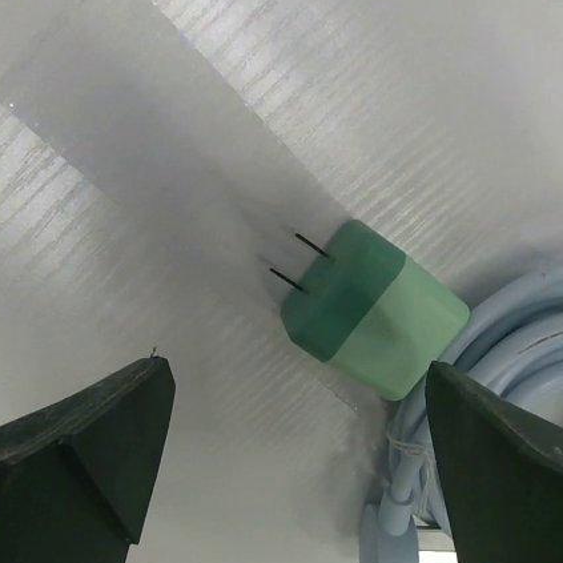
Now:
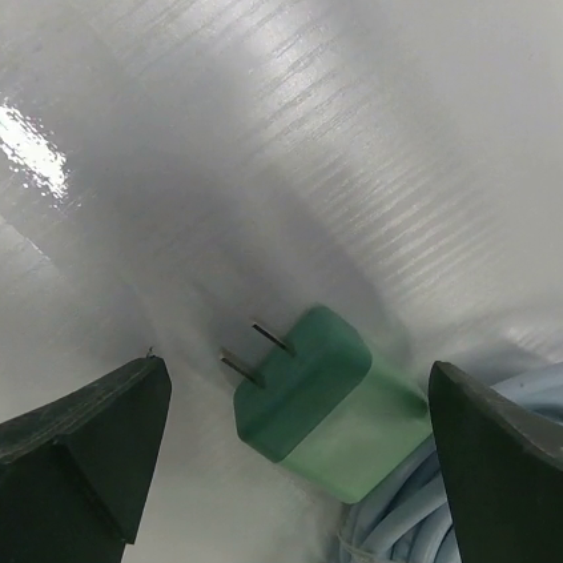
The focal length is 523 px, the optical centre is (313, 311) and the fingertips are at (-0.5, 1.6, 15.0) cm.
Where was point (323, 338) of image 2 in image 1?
[357, 248]
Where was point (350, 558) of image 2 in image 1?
[400, 458]
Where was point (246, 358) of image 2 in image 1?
[292, 267]
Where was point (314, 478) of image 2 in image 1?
[360, 377]
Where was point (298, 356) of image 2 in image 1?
[338, 263]
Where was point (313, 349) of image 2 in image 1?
[350, 257]
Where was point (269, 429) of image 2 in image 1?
[316, 329]
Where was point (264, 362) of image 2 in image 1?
[308, 270]
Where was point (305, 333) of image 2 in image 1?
[342, 243]
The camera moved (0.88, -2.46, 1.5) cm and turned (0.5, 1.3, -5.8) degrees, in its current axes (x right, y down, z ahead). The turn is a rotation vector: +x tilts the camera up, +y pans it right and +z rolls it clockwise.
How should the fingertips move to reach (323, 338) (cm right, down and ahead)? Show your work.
In image 1: (357, 248)
Lens distortion: small
Corrected for the turn = (357, 248) rotated by (-0.5, -1.3, 5.8) degrees = (351, 257)
Parallax in y = 257 − 338 = -81 px
Pixels from centre = 257 − 311 = -54 px
Depth = (focal length × move down − pixels from centre × move ahead) ÷ parallax = (523 × (-2.46) − (-54) × 1.5) ÷ (-81) = (-1286.58 − (-81)) ÷ (-81) = -1205.58 ÷ (-81) = 14.9 cm
Right of the camera = (x − centre x) × depth ÷ focal length = (323 − 313) × 14.9 ÷ 523 = 0.3 cm
Down from the camera = (y − centre y) × depth ÷ focal length = (338 − 311) × 14.9 ÷ 523 = 0.8 cm
Offset = (right, down, depth) − fingertips = (0.3, 0.8, 14.9) − (-0.5, 1.6, 15.0) = (0.8, -0.8, -0.1) cm
Between the fingers? maybe
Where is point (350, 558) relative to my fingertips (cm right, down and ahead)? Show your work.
In image 1: (400, 458)
Lens distortion: small
Corrected for the turn = (400, 458) rotated by (-0.5, -1.3, 5.8) degrees = (373, 470)
Parallax in y = 470 − 558 = -88 px
Pixels from centre = 470 − 311 = 159 px
Depth = (focal length × move down − pixels from centre × move ahead) ÷ parallax = (523 × (-2.46) − 159 × 1.5) ÷ (-88) = (-1286.58 − 238.5) ÷ (-88) = -1525.08 ÷ (-88) = 17.3 cm
Right of the camera = (x − centre x) × depth ÷ focal length = (350 − 313) × 17.3 ÷ 523 = 1.2 cm
Down from the camera = (y − centre y) × depth ÷ focal length = (558 − 311) × 17.3 ÷ 523 = 8.2 cm
Offset = (right, down, depth) − fingertips = (1.2, 8.2, 17.3) − (-0.5, 1.6, 15.0) = (1.7, 6.6, 2.3) cm
Between the fingers? no
